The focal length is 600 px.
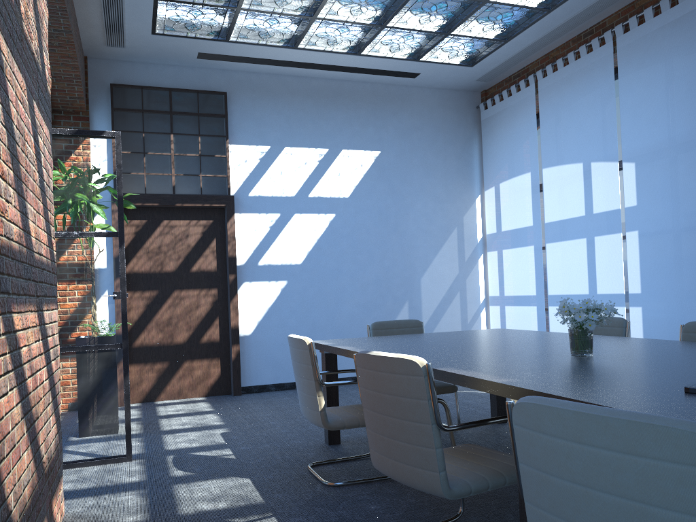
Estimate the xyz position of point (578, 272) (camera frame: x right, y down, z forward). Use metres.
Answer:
(2.59, -0.14, 6.78)

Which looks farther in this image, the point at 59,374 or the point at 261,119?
the point at 261,119

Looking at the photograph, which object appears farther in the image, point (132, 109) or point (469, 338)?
point (132, 109)

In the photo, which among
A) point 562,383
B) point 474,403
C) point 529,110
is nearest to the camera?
point 562,383

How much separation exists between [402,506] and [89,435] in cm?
246

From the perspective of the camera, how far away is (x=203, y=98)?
7288 millimetres

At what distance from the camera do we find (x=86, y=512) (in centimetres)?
340

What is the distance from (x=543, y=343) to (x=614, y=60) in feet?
13.9

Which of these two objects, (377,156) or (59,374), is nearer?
(59,374)

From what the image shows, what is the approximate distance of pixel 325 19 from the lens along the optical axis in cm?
619

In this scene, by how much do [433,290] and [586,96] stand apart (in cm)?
310

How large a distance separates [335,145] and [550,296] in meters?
3.33

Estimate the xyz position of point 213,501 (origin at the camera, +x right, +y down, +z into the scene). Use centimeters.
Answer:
(-78, 126, 351)

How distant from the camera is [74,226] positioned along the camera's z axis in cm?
441

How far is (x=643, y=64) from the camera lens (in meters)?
5.83

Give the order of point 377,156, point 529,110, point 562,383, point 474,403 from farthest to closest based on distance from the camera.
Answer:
point 377,156
point 529,110
point 474,403
point 562,383

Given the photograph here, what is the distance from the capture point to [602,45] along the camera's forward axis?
6459mm

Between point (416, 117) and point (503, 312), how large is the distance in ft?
9.58

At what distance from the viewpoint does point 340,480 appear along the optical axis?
3813 mm

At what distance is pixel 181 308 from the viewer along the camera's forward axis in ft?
23.7

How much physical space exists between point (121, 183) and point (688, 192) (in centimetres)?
483

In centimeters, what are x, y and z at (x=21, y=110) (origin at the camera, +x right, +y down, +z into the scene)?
(-134, -72, 247)

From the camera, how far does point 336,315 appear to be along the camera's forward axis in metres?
7.82
